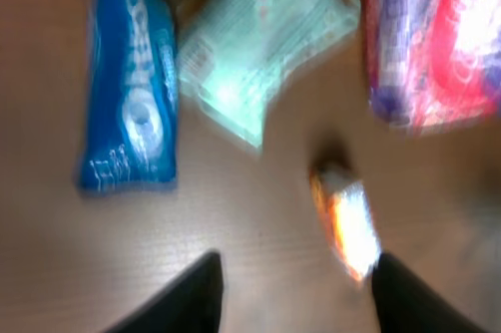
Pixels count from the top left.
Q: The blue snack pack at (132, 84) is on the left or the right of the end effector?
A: Left
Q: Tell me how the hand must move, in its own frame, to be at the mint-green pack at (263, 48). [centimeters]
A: Left: 1.9 cm; up: 4.3 cm; forward: 14.0 cm
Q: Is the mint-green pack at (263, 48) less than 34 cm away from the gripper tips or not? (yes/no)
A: Yes
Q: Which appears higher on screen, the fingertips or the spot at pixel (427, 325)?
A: The fingertips
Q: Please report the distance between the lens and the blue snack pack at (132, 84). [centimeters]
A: 19.0 cm
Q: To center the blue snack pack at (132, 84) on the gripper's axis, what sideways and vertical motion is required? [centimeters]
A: Left: 9.6 cm; up: 2.6 cm
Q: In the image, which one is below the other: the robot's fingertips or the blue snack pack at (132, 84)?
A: The robot's fingertips
